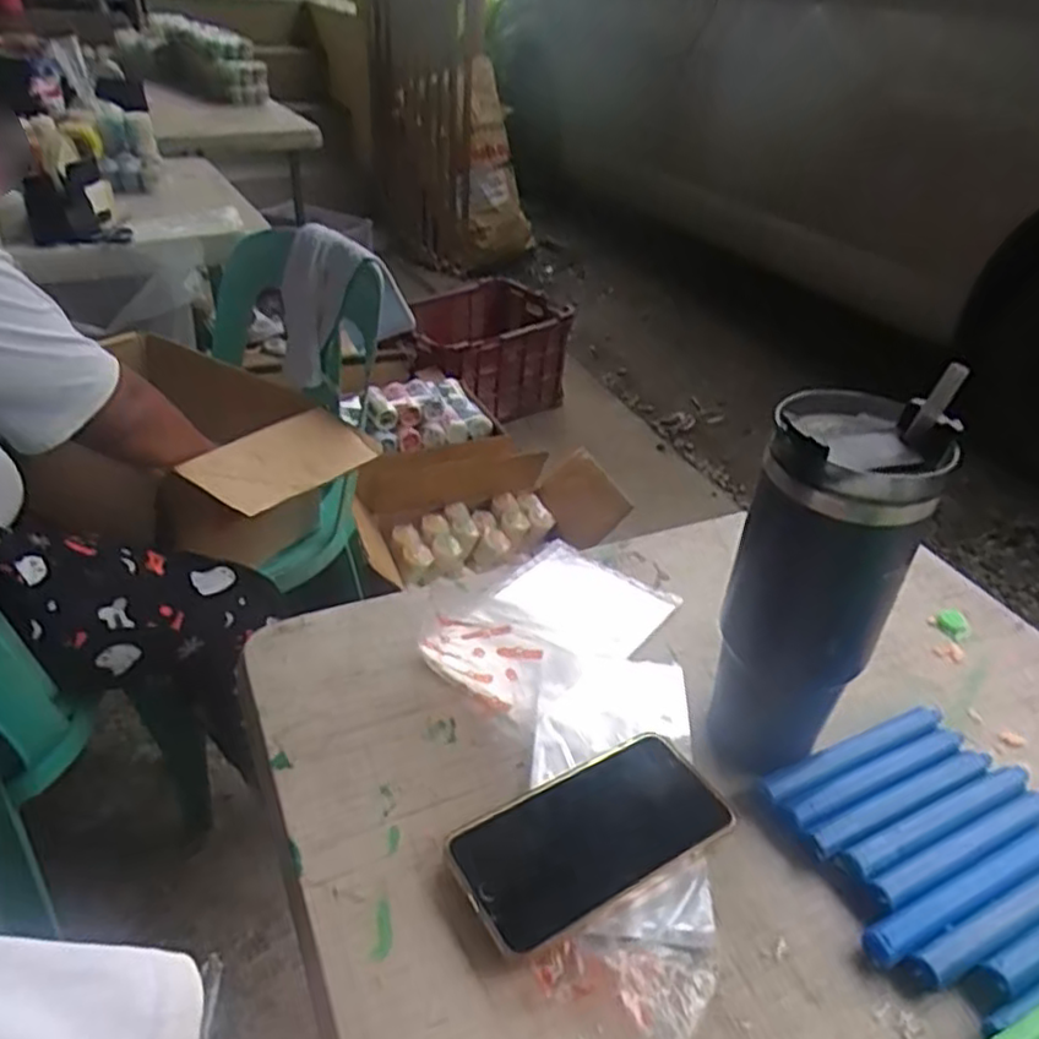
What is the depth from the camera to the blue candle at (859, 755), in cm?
51.8
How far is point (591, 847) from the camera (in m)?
0.445
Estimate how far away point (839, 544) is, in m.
0.429
